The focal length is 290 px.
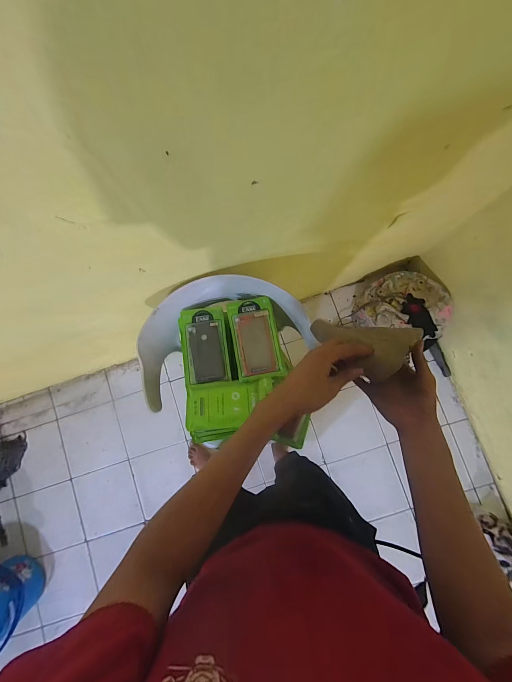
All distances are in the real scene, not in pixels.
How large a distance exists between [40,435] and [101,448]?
29.8 centimetres

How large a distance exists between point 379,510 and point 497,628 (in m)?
0.97

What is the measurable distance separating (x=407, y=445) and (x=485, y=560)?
0.14 metres

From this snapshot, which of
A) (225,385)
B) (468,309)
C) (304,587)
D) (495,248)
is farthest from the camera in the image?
(468,309)

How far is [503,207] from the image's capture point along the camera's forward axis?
79.9cm

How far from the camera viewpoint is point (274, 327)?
0.72m

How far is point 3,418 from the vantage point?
1.39 m

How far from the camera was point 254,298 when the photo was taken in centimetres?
75.0

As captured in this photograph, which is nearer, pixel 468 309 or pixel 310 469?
pixel 310 469

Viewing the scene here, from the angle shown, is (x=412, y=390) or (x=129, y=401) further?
(x=129, y=401)

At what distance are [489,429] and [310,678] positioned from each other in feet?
4.19

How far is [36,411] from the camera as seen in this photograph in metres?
1.41

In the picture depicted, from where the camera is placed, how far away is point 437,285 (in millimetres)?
1165

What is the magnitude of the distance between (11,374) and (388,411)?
1.61 meters

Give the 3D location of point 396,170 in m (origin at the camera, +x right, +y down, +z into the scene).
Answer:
(0.278, -0.338, 0.566)

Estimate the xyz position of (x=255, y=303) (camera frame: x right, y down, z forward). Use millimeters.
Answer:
(-2, -97, 740)

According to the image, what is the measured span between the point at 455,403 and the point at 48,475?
1921 mm

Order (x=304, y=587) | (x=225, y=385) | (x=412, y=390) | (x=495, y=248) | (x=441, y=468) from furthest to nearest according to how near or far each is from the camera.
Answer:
(x=495, y=248), (x=225, y=385), (x=412, y=390), (x=441, y=468), (x=304, y=587)

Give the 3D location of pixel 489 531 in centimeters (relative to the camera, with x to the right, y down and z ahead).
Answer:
(94.6, 77.1, 115.8)

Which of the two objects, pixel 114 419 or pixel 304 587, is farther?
pixel 114 419

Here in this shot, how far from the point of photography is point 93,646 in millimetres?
227

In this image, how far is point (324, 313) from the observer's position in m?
1.38

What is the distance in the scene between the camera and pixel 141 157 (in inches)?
16.87
